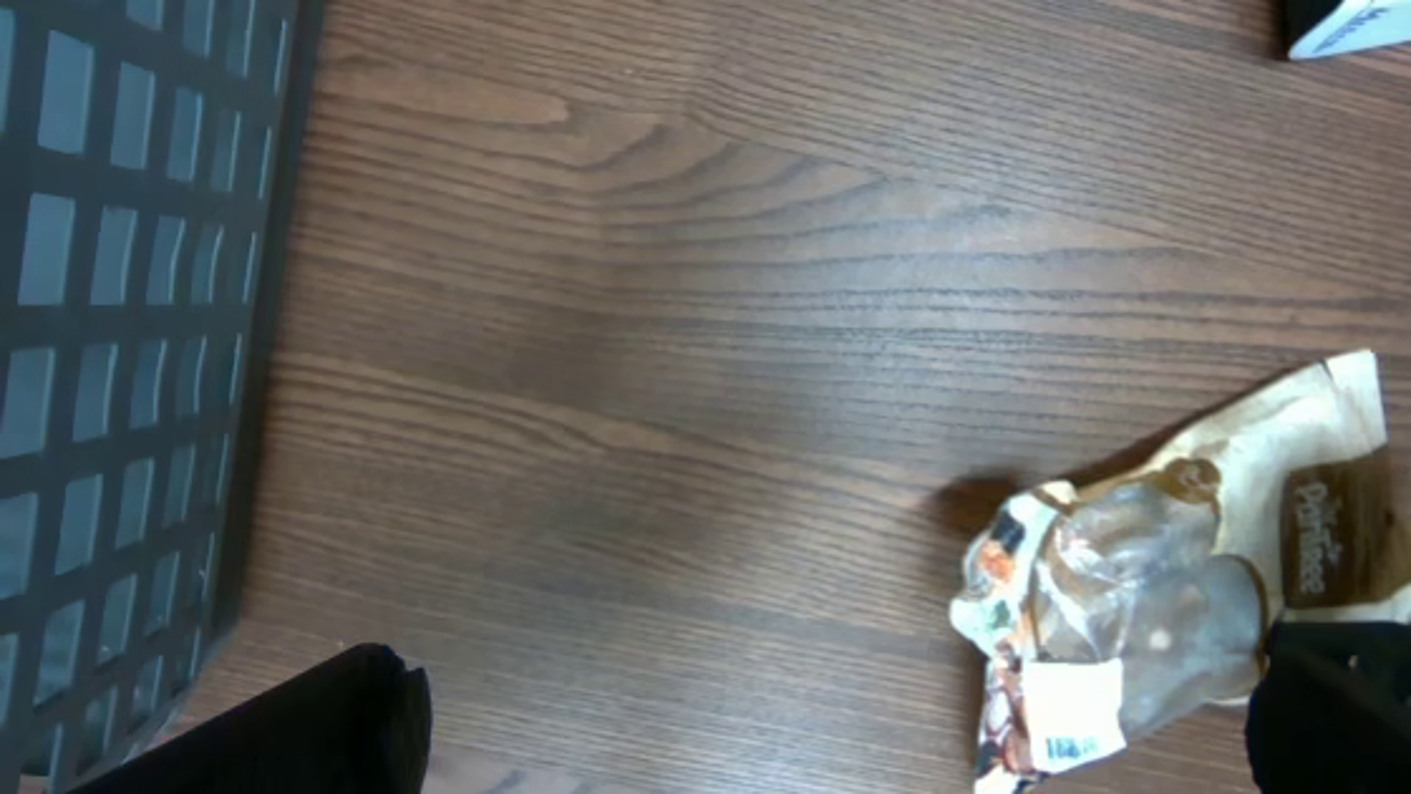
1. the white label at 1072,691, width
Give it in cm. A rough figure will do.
approx. 4 centimetres
